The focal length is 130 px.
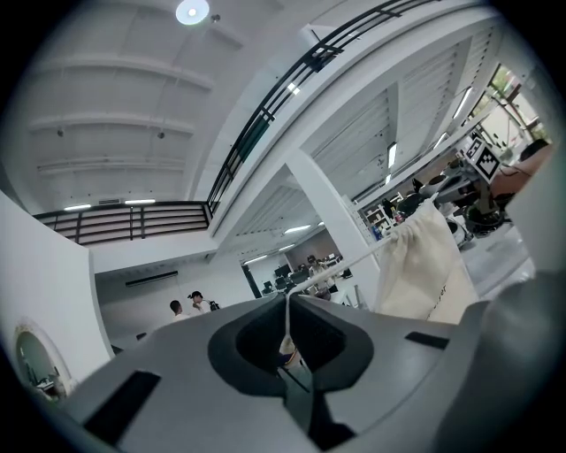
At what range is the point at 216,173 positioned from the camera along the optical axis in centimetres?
474.4

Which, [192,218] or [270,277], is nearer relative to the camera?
[192,218]

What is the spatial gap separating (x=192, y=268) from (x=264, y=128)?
3.629m

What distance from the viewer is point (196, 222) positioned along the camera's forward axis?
8.756ft

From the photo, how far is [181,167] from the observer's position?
3821 mm

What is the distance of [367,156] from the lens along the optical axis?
2.330m

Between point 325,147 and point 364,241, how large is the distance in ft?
4.853

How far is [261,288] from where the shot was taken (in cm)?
598.6

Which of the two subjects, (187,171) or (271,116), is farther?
(187,171)

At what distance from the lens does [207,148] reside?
286.7 centimetres

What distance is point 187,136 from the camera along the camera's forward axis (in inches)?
121.22

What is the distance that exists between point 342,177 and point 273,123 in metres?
2.118

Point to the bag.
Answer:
[420, 265]

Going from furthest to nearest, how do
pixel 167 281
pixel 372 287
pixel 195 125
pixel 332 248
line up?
pixel 332 248 > pixel 195 125 > pixel 167 281 > pixel 372 287

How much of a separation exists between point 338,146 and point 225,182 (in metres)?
2.238

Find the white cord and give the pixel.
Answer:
[342, 268]

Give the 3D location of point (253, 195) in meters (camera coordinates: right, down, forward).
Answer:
(-0.429, -0.437, 1.715)

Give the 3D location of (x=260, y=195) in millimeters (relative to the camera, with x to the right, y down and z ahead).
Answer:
(-339, -442, 1743)

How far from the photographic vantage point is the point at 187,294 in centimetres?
266.4
